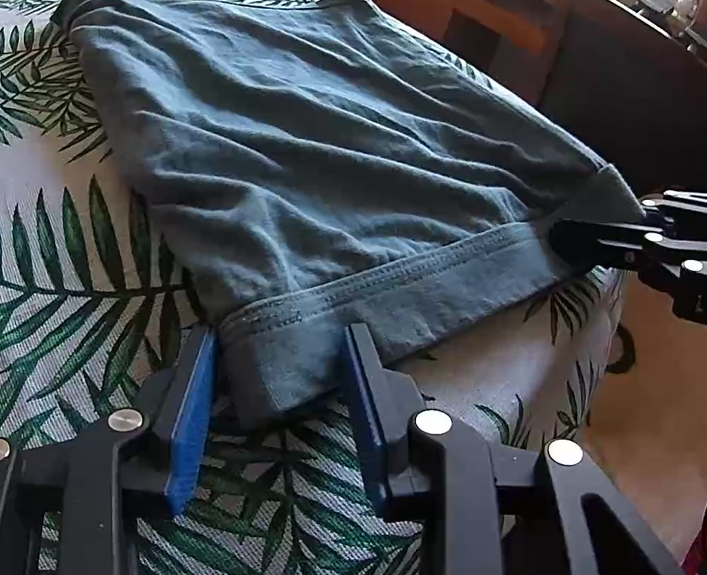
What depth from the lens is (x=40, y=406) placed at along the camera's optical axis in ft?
0.32

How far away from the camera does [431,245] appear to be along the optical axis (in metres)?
0.15

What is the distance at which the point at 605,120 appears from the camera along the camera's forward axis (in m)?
0.58

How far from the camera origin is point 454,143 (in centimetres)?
20.0

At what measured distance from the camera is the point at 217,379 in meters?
0.11

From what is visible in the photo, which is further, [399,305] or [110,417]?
[399,305]

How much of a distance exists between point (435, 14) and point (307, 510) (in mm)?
1342

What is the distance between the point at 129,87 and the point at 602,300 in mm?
228

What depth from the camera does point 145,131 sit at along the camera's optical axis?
0.14 m

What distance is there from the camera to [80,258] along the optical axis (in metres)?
0.13

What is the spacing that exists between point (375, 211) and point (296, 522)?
0.344 feet

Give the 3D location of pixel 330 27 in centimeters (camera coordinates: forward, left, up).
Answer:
(26.1, 1.0, 17.0)

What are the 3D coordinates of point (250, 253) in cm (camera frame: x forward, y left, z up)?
(12.4, 2.9, 0.9)

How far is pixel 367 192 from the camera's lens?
0.528 feet

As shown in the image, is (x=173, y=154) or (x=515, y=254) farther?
(x=515, y=254)

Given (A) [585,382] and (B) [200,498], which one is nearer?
(B) [200,498]

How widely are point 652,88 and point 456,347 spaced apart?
0.60 meters

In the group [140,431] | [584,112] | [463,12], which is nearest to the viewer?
[140,431]

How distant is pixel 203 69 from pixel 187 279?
0.11 meters

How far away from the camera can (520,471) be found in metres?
0.08

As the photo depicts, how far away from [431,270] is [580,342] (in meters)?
0.08

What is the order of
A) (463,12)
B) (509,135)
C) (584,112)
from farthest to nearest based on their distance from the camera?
1. (463,12)
2. (584,112)
3. (509,135)

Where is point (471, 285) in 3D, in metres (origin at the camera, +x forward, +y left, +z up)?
(0.151, -0.041, 0.000)
